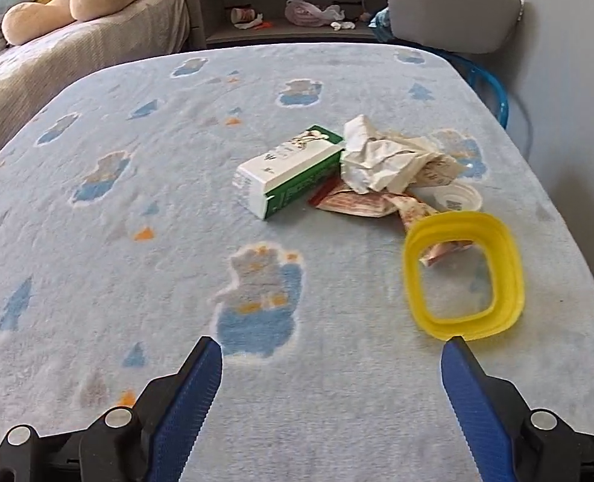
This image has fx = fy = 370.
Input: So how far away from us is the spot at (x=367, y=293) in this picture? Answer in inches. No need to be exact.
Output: 9 in
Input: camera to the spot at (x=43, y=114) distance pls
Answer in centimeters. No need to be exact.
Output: 49 cm
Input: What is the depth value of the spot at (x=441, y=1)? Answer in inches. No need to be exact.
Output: 28 in
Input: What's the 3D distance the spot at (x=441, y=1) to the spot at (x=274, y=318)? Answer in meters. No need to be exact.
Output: 0.87 m
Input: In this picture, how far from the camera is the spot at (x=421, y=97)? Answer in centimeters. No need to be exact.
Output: 41 cm
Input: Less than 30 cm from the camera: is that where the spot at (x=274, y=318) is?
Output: yes
